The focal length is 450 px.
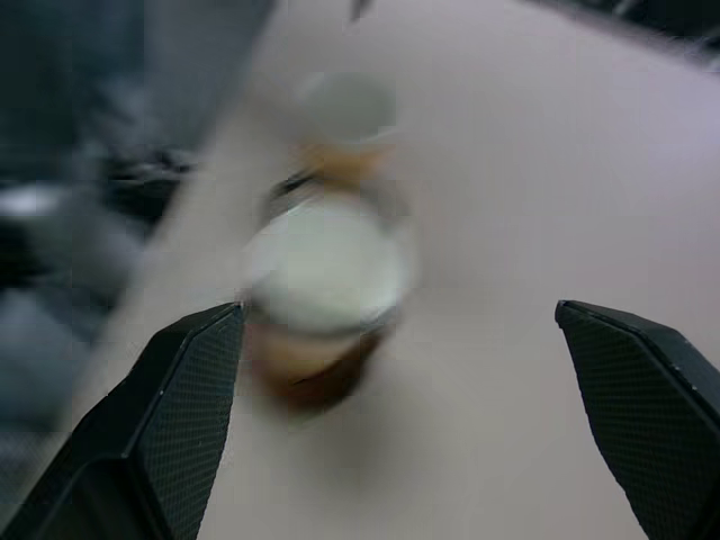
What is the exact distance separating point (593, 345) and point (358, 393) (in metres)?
0.239

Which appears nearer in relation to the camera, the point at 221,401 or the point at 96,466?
the point at 96,466

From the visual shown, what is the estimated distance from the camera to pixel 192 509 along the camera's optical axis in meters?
0.070

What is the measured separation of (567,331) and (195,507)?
0.083 metres

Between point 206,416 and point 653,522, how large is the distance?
75 mm

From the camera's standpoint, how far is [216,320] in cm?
8.7

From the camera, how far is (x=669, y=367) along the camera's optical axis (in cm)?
6.7

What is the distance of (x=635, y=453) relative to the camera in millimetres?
74

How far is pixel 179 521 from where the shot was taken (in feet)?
0.213

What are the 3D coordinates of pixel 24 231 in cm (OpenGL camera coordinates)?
(-32.7, 3.9, -43.3)

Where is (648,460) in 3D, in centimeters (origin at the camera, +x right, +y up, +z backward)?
(4.7, -3.1, -7.1)

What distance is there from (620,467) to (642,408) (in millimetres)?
14

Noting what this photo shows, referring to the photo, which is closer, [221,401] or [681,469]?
[681,469]

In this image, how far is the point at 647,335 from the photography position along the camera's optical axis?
0.241 ft

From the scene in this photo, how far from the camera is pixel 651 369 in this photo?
0.070 meters

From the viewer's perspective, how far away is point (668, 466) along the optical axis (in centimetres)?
6.6

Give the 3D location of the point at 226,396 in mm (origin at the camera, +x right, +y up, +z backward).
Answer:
(-26, -26, -90)

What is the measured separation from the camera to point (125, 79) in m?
0.971

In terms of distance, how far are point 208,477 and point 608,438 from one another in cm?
7.4
